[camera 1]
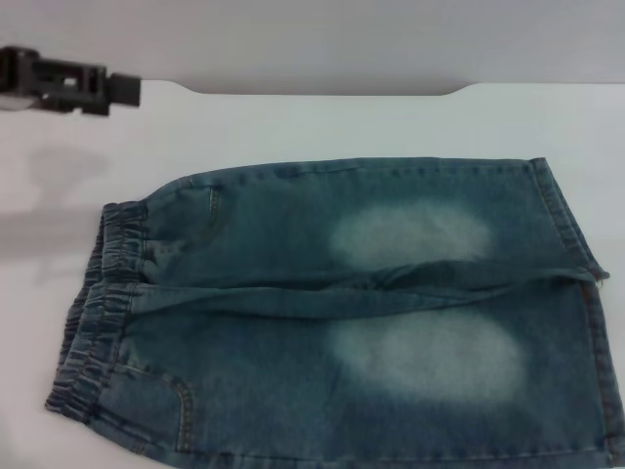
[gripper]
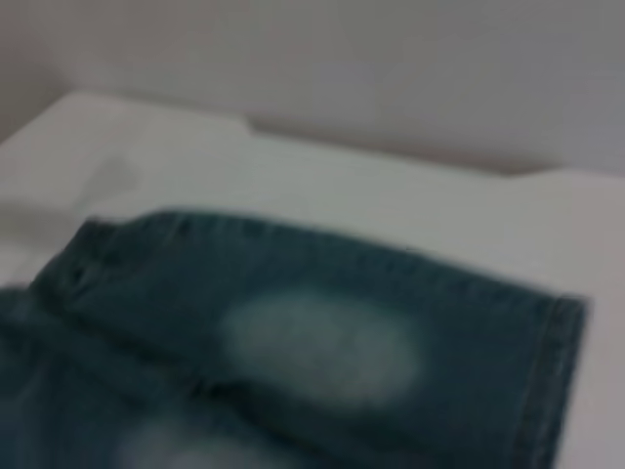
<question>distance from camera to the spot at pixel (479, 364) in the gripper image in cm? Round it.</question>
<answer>40 centimetres</answer>
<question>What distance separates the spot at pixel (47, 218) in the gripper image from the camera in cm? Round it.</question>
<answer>70 centimetres</answer>
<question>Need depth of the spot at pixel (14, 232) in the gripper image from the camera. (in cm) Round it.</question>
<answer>70 centimetres</answer>
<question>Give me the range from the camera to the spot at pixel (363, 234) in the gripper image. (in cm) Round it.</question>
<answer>53 centimetres</answer>
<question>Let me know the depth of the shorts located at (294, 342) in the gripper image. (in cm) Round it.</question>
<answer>46 centimetres</answer>
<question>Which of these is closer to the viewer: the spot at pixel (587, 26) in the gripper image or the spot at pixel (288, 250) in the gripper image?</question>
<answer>the spot at pixel (587, 26) in the gripper image</answer>
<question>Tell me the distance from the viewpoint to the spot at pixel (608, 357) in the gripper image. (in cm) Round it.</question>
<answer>38 centimetres</answer>
